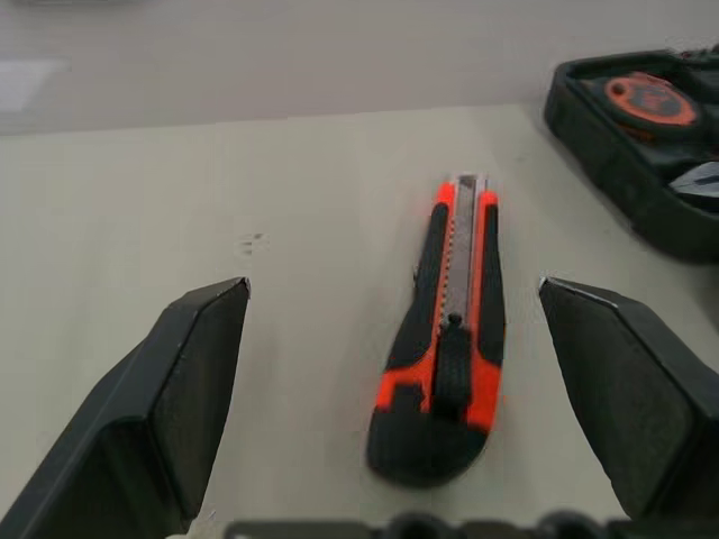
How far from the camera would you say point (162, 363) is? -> 6.5 centimeters
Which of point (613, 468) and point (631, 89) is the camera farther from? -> Point (631, 89)
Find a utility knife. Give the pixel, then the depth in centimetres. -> (444, 338), 15.2 centimeters
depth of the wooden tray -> Not found
